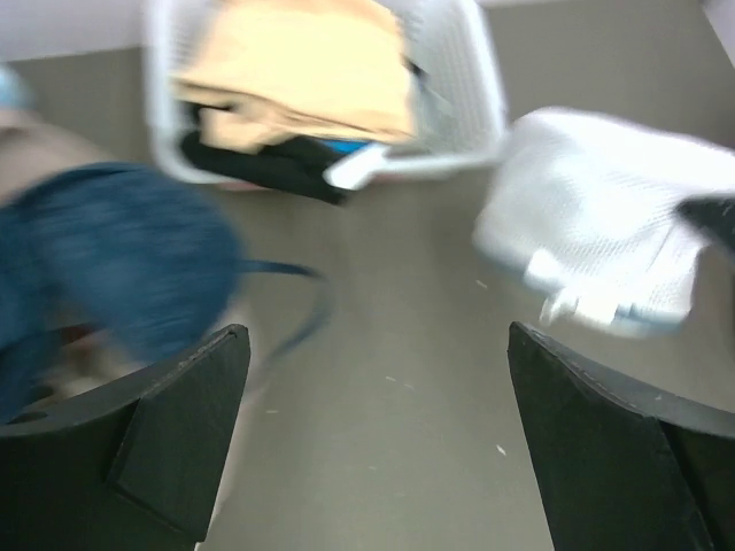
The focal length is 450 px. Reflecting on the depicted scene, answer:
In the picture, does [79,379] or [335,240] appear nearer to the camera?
[79,379]

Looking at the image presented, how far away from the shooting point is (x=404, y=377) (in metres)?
0.495

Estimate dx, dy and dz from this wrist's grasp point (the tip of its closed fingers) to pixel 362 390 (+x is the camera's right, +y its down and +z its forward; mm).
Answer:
(-13, 105, 335)

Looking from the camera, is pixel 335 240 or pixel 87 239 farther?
pixel 335 240

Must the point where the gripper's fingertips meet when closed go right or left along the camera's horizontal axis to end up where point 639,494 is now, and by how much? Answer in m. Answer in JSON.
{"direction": "right", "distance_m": 0.043}

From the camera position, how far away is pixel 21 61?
1.736ft

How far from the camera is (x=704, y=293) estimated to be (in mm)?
572

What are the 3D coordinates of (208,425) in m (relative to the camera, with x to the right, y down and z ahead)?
(-0.042, 0.038, 0.114)

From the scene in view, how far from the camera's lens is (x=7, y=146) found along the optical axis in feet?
0.849

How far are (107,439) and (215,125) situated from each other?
14.95 inches

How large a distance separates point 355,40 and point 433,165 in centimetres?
16.8

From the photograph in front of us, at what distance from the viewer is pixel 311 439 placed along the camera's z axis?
1.526ft

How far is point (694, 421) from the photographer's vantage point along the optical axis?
0.223 ft

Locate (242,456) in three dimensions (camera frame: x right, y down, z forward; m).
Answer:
(-0.132, 0.182, 0.452)

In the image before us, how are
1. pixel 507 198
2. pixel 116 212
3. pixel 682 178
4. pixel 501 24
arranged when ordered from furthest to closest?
pixel 501 24, pixel 507 198, pixel 682 178, pixel 116 212

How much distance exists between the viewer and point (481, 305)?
1.732 feet

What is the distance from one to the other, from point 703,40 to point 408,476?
2.559 ft

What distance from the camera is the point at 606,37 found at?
26.23 inches

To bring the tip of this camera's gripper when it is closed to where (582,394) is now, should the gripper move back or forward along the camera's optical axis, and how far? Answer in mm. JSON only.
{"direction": "back", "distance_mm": 57}

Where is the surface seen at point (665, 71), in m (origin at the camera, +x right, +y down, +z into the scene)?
(0.437, -0.306, 0.663)

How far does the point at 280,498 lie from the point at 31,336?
311 millimetres

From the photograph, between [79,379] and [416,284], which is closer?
[79,379]

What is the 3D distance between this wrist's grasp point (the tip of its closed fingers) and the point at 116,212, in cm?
16.4

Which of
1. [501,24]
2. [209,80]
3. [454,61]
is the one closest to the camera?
[209,80]

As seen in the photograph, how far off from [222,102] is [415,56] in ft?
0.931

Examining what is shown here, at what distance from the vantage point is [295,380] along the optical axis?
18.83 inches

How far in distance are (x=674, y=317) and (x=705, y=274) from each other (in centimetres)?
37.7
